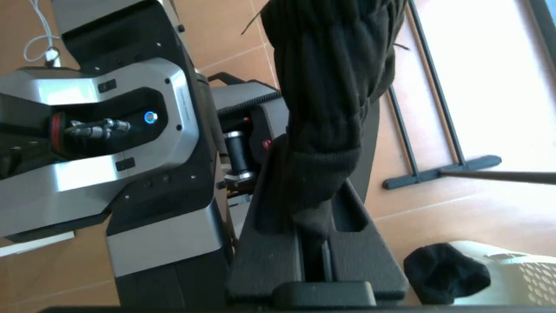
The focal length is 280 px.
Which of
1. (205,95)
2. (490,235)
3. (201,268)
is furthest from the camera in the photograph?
(490,235)

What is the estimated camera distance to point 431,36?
1.10 metres

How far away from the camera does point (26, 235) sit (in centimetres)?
35.0

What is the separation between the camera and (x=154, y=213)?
337 millimetres

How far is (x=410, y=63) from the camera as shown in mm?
1124

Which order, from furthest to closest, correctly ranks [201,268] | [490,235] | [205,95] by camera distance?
[490,235] > [205,95] > [201,268]

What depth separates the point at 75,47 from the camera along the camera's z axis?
370 mm

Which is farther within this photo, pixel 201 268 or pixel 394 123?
pixel 394 123

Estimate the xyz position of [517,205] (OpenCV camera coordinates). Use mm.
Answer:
(922, 182, 1055)

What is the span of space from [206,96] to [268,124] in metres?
0.47

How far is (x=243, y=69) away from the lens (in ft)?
3.96

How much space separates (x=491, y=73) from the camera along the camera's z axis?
3.480ft

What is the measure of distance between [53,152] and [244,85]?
2.314ft

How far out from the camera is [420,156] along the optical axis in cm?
111.9

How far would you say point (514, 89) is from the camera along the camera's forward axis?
1.04m

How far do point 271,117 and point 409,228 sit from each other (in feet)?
2.45

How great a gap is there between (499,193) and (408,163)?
0.35m

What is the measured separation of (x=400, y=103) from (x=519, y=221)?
0.63 meters

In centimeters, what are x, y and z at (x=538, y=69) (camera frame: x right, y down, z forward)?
(97.3, -33.0, 102.5)

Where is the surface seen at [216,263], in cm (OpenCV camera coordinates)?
(-6.6, 11.7, 31.1)

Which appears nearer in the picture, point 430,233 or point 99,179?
point 99,179

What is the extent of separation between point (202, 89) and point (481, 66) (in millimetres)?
1128
